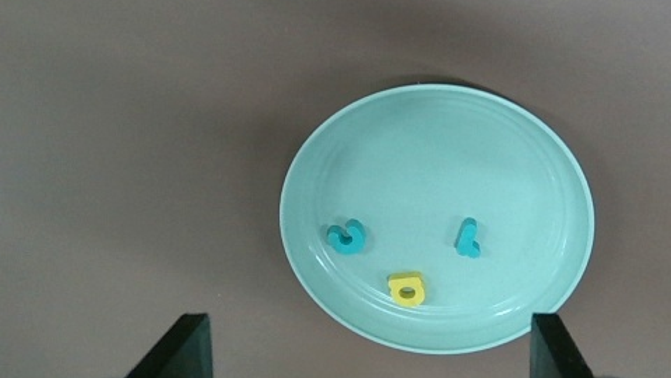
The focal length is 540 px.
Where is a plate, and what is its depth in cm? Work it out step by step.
Position in the image: (432, 170)
Edge pixels: (280, 219), (593, 219)
Size in the image = 593 − 280 = 313 px
Physical size ≈ 19.6 cm
Depth = focal length × physical size / size in the image = 540 × 19.6 / 313 = 33.8 cm
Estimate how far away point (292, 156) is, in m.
0.359
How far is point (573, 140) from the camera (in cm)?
34.0
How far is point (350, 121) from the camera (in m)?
0.328
